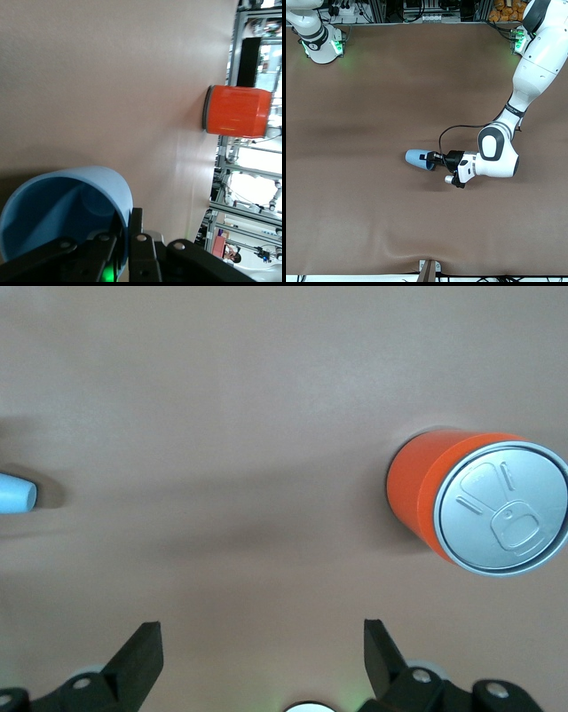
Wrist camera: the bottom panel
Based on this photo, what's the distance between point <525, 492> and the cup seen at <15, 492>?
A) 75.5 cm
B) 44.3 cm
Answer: A
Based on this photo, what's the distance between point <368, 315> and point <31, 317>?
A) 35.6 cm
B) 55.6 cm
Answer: B
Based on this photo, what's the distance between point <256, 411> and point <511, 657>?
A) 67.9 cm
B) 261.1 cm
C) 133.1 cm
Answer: A
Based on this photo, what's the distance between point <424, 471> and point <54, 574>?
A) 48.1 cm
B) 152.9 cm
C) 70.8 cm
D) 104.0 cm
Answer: C
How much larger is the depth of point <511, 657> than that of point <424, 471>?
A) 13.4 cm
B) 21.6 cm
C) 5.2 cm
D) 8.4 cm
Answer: B
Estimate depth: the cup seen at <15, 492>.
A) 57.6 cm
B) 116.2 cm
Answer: A
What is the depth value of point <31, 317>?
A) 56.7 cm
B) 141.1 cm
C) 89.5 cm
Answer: A
